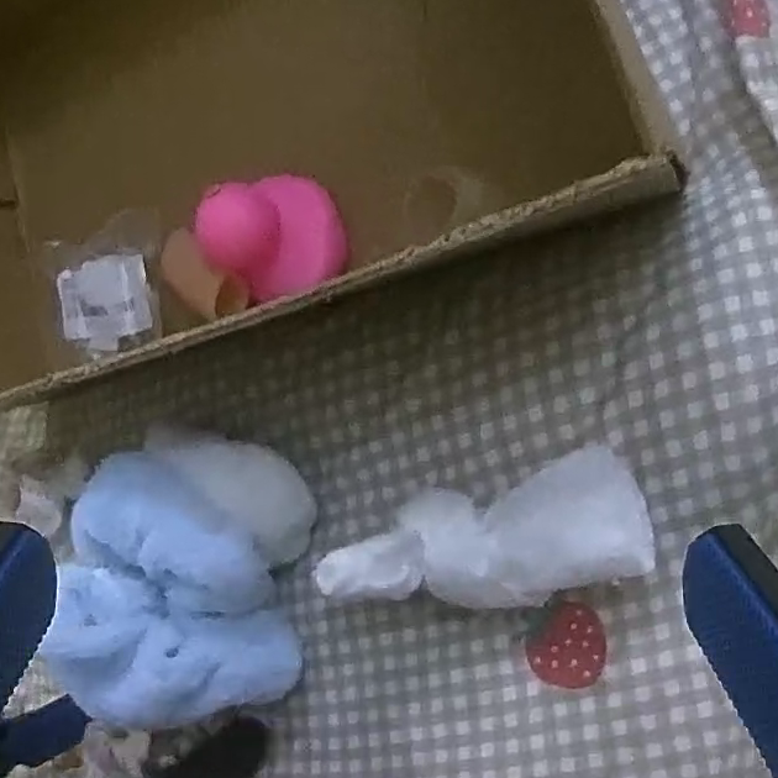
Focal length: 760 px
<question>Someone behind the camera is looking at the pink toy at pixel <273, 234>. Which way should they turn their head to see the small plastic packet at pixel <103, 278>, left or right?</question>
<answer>Left</answer>
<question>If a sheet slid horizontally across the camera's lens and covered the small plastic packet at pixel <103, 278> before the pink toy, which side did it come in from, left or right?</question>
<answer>Left</answer>
